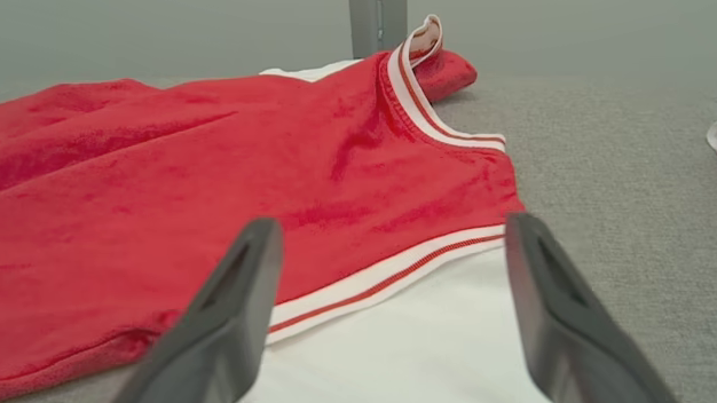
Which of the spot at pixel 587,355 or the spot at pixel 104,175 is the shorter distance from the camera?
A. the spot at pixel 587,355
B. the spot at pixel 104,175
A
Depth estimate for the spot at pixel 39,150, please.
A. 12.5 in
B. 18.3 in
A
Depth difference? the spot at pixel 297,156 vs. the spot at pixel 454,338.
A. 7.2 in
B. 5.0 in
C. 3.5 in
C
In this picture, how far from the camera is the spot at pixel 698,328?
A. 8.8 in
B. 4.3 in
A
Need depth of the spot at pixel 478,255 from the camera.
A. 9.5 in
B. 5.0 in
A
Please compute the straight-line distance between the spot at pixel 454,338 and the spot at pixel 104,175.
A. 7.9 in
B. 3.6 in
A
